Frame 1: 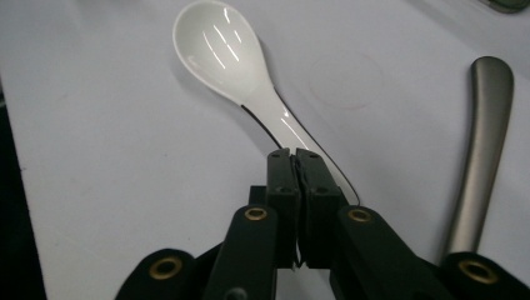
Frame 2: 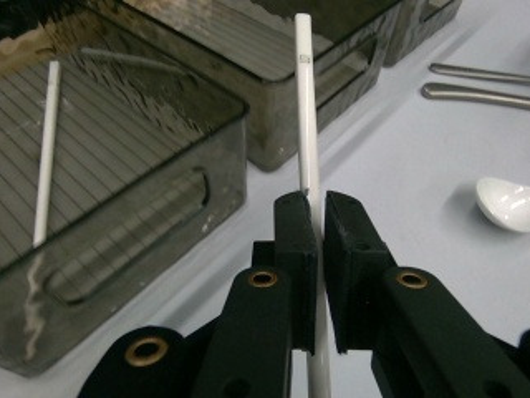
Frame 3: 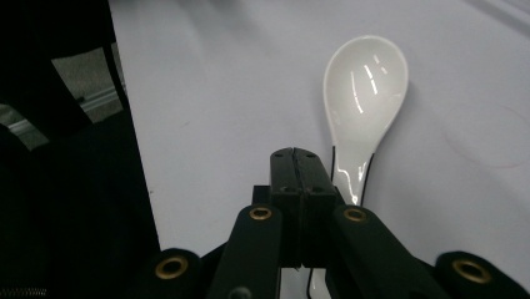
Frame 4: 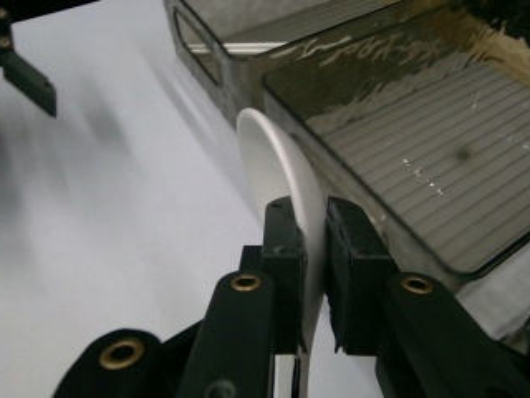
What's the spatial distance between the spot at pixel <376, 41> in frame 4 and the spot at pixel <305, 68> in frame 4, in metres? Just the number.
0.06

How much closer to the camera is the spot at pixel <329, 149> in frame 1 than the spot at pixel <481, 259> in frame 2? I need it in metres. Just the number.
0.09

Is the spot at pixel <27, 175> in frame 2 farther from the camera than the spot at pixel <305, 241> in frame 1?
yes

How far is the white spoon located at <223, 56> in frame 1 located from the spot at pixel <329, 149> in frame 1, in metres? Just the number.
0.08

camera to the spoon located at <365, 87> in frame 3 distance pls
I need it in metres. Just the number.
0.14

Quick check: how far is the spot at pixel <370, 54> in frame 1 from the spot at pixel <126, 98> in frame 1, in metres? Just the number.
0.14

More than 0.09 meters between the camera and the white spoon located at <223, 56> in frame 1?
yes

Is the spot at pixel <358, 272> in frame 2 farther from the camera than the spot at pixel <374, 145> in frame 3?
no

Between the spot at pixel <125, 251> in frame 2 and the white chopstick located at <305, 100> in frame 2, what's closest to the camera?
white chopstick located at <305, 100> in frame 2

